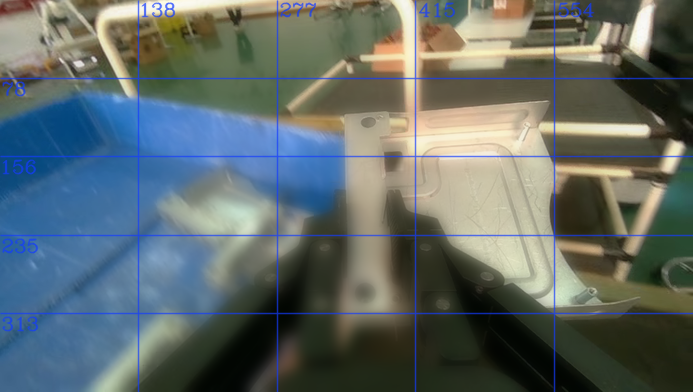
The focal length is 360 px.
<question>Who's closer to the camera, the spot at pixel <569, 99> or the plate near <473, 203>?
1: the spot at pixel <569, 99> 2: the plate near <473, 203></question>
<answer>2</answer>
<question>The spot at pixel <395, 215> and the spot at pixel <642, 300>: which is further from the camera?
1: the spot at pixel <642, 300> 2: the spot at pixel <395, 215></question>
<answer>1</answer>
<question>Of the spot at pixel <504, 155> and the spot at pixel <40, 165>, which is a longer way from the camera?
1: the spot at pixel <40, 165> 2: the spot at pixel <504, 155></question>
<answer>1</answer>
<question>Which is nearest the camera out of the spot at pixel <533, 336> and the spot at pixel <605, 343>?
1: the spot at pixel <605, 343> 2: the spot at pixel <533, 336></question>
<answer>2</answer>
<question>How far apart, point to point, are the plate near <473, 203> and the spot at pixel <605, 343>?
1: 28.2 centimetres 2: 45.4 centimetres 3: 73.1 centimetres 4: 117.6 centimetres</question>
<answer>2</answer>
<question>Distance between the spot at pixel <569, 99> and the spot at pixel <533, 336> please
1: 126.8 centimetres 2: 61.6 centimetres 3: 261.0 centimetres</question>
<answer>1</answer>
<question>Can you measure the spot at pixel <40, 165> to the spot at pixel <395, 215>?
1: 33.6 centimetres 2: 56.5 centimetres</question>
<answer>2</answer>
